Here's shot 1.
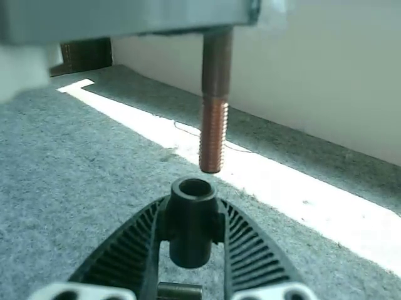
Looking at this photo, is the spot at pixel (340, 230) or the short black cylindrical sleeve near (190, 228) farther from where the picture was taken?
the spot at pixel (340, 230)
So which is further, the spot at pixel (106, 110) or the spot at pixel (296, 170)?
the spot at pixel (106, 110)
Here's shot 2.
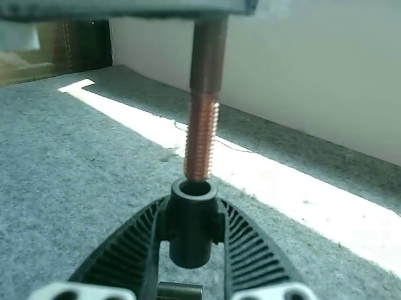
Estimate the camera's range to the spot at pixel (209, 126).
10.4 centimeters
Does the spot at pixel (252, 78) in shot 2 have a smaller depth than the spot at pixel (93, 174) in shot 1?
no
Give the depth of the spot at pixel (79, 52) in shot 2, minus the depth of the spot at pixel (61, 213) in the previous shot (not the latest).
39.7 centimeters
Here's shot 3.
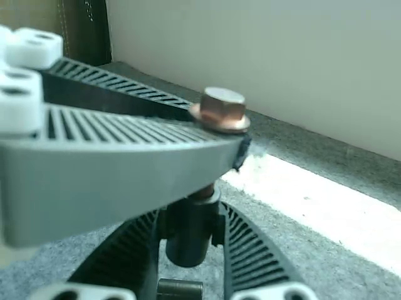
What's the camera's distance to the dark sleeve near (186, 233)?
11.5 centimeters
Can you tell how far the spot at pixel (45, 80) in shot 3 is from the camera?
8.3 centimeters
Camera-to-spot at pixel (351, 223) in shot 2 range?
31.0 centimeters
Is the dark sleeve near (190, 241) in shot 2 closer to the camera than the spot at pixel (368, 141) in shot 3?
yes
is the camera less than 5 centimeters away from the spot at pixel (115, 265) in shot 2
no
